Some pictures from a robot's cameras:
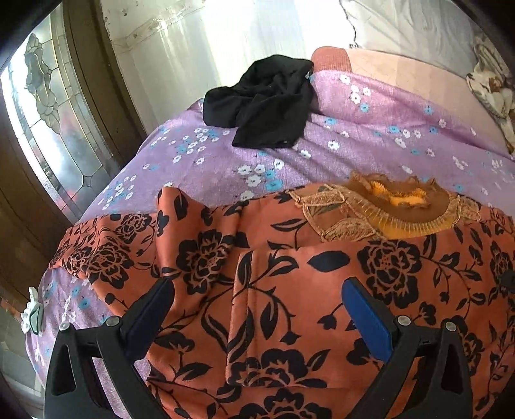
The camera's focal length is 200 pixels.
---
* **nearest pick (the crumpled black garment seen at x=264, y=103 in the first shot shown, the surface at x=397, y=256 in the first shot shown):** The surface at x=397, y=256 in the first shot shown
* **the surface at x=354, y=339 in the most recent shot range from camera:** 11 cm
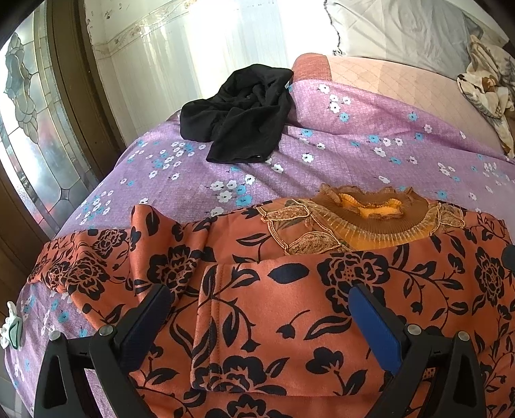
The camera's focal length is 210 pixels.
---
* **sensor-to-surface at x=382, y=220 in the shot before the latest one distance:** 18 cm
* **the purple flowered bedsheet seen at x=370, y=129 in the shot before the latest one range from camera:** 32 cm
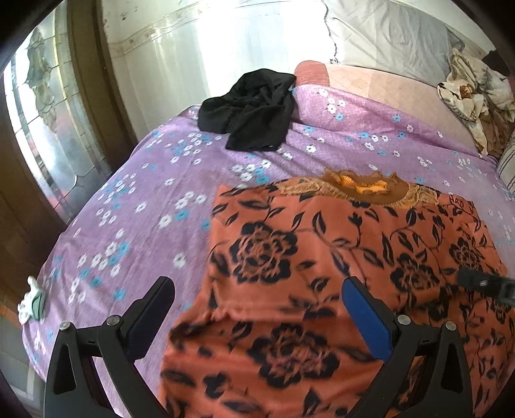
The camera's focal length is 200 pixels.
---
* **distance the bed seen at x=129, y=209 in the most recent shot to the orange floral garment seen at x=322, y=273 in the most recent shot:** 35 cm
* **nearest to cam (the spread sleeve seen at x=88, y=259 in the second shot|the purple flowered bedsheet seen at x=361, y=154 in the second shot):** The spread sleeve
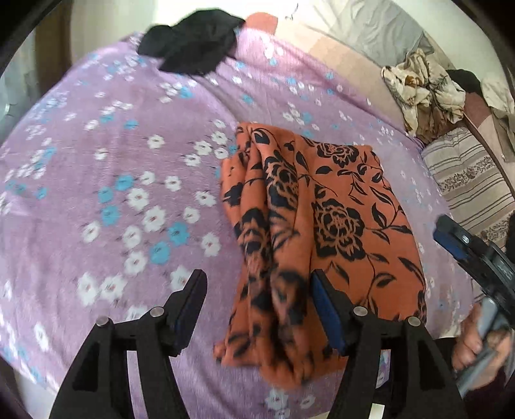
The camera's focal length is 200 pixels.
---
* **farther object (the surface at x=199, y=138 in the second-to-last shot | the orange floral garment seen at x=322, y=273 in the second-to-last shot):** The surface at x=199, y=138 in the second-to-last shot
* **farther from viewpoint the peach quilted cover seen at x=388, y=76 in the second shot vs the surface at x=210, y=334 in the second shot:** The peach quilted cover seen at x=388, y=76 in the second shot
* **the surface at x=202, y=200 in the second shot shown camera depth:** 31 cm
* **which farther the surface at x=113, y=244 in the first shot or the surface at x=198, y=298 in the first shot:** The surface at x=113, y=244 in the first shot
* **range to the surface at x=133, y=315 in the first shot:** 7 cm
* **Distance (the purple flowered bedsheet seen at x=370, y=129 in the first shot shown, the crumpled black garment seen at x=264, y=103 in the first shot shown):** 22 cm
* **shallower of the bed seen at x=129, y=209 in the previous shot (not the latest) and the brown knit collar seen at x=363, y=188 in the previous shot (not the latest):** The brown knit collar
